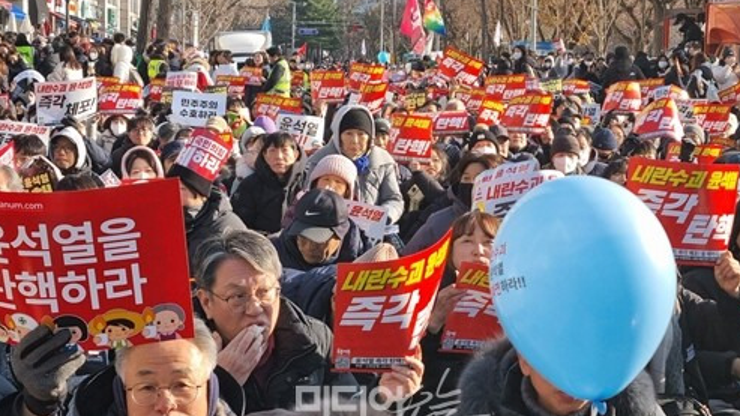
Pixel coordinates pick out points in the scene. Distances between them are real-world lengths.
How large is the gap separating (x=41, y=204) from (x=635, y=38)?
67.8m

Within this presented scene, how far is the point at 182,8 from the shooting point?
64540 millimetres

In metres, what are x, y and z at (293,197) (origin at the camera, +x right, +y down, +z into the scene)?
(-0.50, -0.07, 8.99)

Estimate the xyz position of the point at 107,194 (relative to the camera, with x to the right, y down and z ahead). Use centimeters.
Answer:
(-74, -4, 387)

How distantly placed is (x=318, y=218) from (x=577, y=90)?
15121 mm

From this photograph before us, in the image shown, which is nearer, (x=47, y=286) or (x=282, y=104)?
(x=47, y=286)

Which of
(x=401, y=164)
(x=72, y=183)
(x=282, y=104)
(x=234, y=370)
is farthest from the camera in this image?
(x=282, y=104)

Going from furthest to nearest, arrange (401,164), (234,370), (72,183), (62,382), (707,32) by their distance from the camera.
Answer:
1. (707,32)
2. (401,164)
3. (72,183)
4. (234,370)
5. (62,382)

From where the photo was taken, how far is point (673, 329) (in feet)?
16.3

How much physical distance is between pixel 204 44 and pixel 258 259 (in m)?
61.8

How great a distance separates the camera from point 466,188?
8343 mm

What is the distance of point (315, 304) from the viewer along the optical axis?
5.29 metres

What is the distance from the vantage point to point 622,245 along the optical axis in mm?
3208

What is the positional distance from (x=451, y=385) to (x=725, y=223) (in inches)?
63.1

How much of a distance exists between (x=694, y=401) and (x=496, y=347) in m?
1.22

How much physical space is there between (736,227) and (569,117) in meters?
7.57

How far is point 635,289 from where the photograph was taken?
10.5 ft

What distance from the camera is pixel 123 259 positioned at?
3.90 meters

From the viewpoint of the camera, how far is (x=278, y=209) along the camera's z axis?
354 inches

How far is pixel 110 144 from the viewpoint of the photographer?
13504 millimetres

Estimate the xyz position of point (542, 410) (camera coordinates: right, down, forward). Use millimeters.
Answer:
(450, 528, 3575)

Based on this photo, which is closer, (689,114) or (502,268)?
(502,268)
